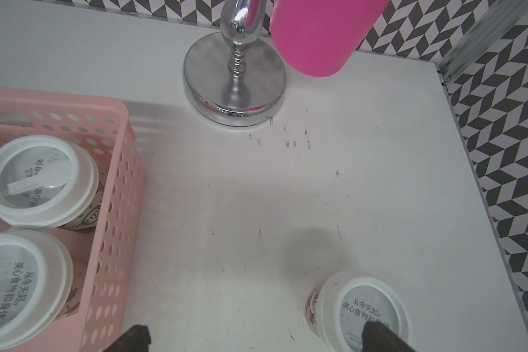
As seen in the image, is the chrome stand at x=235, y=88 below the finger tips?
no
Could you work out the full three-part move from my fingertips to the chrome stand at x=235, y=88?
0.012m left / 0.086m up / 0.274m forward
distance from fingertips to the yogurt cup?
approximately 0.125m
